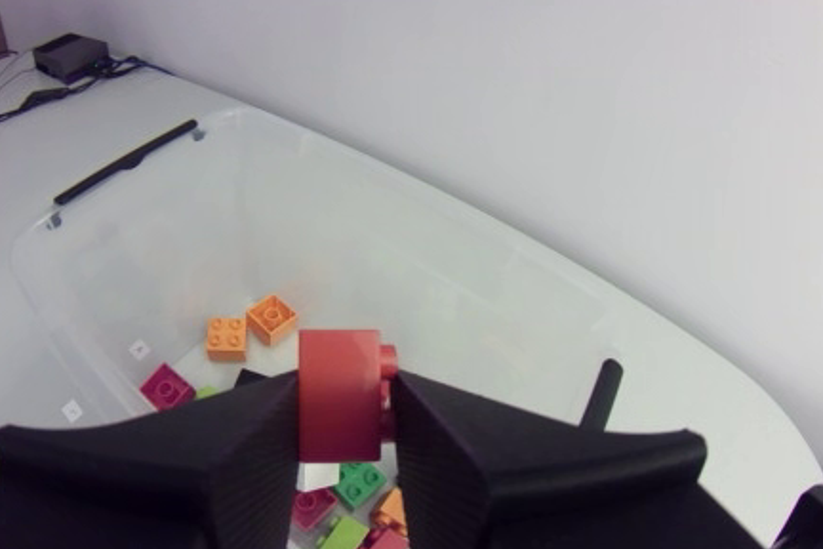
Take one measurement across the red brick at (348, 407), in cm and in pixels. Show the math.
True size: about 3.3 cm
Endpoints: (348, 330), (348, 462)
Size in the image = 462 - 330 = 132 px
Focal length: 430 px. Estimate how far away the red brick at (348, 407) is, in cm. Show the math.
Depth = focal length * true size / size in the image = 430 * 3.3 / 132 = 10.8 cm
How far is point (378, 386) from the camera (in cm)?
10.1
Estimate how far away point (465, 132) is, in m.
0.477
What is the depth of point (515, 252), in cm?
20.9
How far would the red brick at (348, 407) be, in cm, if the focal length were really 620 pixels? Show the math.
Depth = focal length * true size / size in the image = 620 * 3.3 / 132 = 15.5 cm
